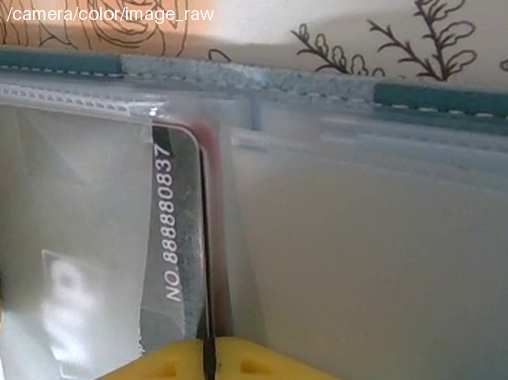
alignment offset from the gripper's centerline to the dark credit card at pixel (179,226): Left by 0.4 centimeters / up by 2.7 centimeters
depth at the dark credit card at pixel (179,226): 8.3 centimeters
